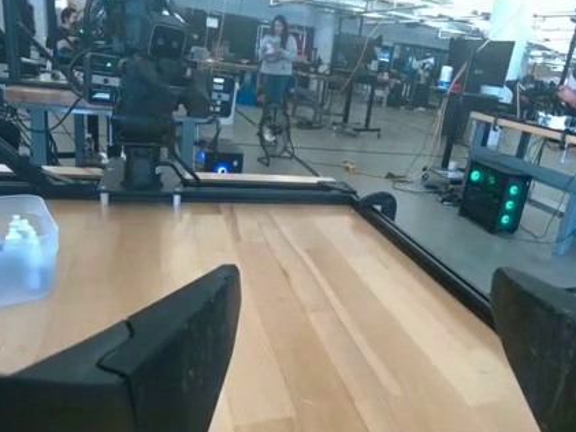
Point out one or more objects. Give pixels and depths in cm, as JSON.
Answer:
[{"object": "tray", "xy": [15, 264], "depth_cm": 41.2}]

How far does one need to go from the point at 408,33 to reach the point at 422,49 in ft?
0.80

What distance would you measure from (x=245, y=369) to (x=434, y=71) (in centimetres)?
523.6

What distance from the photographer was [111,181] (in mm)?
717

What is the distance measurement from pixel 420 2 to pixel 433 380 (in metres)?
5.30

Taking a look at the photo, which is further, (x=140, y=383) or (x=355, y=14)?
(x=355, y=14)

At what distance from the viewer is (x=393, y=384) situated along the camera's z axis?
1.199 feet

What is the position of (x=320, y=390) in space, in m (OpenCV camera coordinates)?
(0.027, 0.139, 0.352)

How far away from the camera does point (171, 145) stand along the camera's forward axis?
71.9cm

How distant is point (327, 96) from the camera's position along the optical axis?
523.1 centimetres

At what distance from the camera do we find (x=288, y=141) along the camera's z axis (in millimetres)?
4418

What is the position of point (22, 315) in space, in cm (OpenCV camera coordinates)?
(-23.7, 8.9, 41.2)

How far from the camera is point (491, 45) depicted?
3.90 m

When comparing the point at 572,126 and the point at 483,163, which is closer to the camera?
the point at 572,126

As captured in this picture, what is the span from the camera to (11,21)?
5.976 feet

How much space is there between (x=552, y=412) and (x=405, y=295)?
44.7 centimetres

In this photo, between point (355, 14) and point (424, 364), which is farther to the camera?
point (355, 14)

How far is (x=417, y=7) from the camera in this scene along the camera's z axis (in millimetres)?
4850
